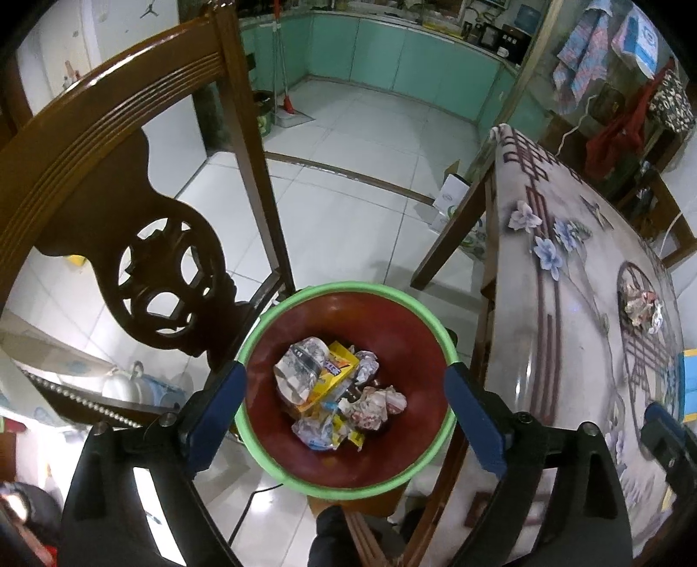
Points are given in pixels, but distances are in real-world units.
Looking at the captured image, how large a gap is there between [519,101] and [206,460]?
122.0 cm

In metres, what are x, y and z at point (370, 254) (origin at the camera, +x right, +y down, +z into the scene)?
(0.117, -0.140, 1.146)

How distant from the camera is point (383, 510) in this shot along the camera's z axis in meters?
0.379

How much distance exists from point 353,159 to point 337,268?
746mm

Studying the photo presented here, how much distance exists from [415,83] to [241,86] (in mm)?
2377

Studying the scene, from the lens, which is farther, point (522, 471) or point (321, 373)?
point (321, 373)

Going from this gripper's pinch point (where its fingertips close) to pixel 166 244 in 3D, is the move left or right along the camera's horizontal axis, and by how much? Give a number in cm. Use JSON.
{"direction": "left", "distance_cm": 18.8}

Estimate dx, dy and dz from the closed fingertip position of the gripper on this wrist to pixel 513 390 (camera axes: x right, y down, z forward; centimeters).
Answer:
(16.1, 6.4, 7.3)

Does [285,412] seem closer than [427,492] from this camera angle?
Yes

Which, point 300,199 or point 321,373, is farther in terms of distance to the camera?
point 300,199

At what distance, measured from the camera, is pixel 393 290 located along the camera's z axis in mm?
306

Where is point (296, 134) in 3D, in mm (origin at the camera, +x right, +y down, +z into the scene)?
(-310, -988, 1516)

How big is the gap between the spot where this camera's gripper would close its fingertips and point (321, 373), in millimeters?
282

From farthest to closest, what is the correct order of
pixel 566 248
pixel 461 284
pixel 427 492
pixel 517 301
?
pixel 461 284 > pixel 427 492 > pixel 566 248 > pixel 517 301

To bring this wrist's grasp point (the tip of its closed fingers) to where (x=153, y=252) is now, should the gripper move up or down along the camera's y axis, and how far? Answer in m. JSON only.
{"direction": "up", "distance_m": 0.070}

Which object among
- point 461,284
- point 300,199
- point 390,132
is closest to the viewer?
point 461,284

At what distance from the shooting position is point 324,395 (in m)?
0.394

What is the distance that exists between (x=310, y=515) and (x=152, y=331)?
0.865 meters

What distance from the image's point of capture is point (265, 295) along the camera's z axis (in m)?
0.488

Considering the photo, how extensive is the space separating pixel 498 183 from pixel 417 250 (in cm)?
80.7

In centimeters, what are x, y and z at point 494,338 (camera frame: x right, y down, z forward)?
(16.1, 5.5, 25.0)

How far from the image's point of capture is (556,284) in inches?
10.14

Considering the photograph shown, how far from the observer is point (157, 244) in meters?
0.226

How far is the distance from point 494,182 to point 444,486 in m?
0.556

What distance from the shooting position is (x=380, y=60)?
1.709m

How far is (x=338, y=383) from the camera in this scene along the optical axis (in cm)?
41.2

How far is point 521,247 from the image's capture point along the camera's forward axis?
28.5 cm
